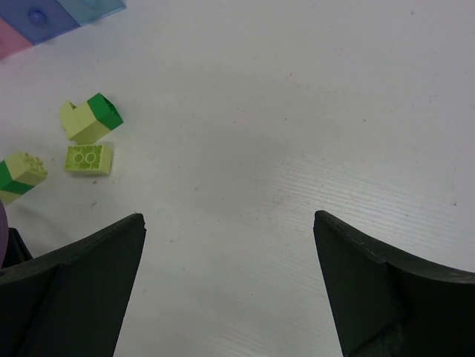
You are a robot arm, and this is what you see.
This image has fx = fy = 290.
[request] How far is it, along the gripper's heading, from the fingertips to the green brick at pixel (105, 111)? In millimeters, please. Roughly is fine. Digits only.
[reply] 201
[request] How far apart sideways are the gripper tips and the green brick at pixel (105, 111), and in what direction? In millimeters, please. Roughly is fine.
[reply] 151 left
